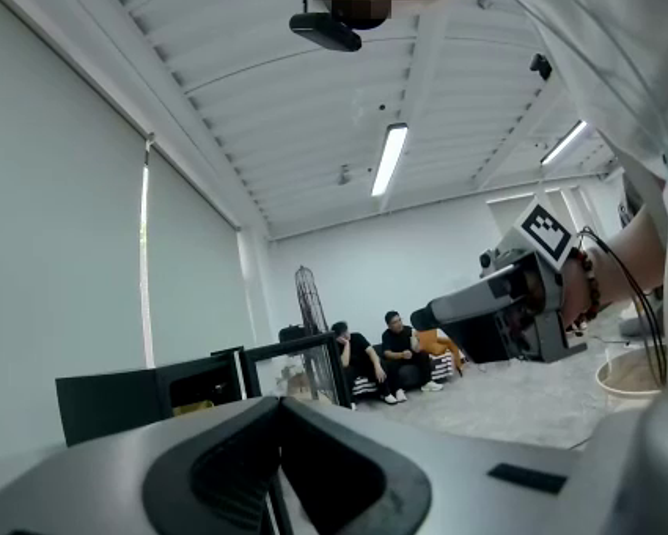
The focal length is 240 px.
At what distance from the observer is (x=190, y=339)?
4.396ft

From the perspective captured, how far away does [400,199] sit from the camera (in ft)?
13.630

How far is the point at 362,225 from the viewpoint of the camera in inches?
163.88

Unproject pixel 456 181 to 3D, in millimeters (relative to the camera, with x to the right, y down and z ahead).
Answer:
(2272, -1550, 4232)

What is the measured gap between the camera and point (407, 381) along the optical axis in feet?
9.745

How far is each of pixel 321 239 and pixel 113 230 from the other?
3343 millimetres

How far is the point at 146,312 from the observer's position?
98.1 cm

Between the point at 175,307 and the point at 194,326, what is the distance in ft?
0.774

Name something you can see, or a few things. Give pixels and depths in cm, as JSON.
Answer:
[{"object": "fridge", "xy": [165, 392], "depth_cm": 32.4}]

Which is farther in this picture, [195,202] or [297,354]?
[195,202]

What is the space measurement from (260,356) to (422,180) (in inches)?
157.53

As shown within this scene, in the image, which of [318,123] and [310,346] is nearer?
[310,346]

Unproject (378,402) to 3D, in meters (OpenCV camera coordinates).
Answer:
(0.624, 1.690, 2.825)

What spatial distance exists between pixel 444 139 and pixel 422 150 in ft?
1.072

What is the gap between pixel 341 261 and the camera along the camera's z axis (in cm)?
397.8

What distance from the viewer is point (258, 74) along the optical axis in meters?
1.508

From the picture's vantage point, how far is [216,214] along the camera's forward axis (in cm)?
237.8

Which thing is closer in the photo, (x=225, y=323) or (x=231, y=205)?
(x=225, y=323)
